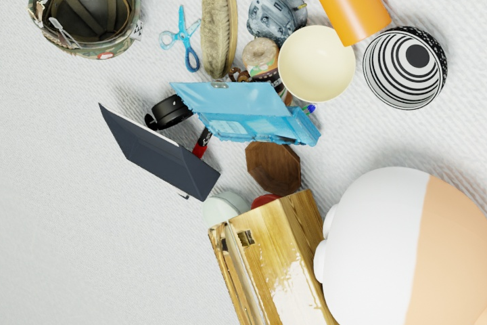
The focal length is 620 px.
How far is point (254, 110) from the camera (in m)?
1.05
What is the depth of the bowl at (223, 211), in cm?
129.0
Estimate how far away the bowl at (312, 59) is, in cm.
97.3
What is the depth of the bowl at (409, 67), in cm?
88.4
